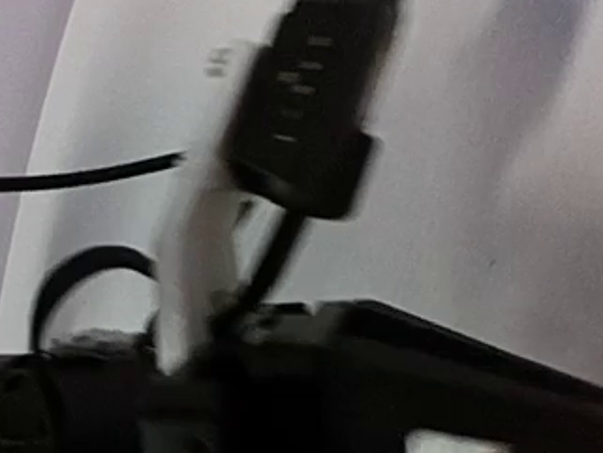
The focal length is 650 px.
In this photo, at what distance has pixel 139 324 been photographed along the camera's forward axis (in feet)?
1.17

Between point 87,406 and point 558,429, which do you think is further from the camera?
point 87,406

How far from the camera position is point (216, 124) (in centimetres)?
12.7

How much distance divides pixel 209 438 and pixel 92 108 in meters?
0.39

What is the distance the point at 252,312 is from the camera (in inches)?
5.27

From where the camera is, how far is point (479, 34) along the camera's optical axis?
215mm

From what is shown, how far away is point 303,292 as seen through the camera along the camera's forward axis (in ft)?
0.87

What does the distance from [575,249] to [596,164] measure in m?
0.03

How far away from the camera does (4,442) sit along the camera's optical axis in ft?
0.43

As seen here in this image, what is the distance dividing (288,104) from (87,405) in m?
0.08

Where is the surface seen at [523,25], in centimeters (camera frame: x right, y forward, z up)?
(7.4, 20.3, 6.9)

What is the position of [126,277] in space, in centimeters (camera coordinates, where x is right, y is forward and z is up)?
(-10.3, 37.4, -2.9)

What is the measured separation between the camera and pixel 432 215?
0.22m

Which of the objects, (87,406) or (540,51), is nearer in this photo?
(87,406)

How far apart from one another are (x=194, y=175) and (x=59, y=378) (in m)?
0.06

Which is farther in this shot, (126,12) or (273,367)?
(126,12)

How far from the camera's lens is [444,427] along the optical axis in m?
0.11

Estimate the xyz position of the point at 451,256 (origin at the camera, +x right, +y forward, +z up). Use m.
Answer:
(0.051, 0.215, -0.010)

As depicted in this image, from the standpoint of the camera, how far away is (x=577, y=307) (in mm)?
179

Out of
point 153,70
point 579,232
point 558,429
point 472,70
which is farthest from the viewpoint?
point 153,70

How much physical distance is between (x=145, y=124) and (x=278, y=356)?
29.8 centimetres

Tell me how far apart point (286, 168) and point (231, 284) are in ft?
0.09

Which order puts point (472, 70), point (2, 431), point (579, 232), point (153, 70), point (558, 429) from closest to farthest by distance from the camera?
point (558, 429)
point (2, 431)
point (579, 232)
point (472, 70)
point (153, 70)
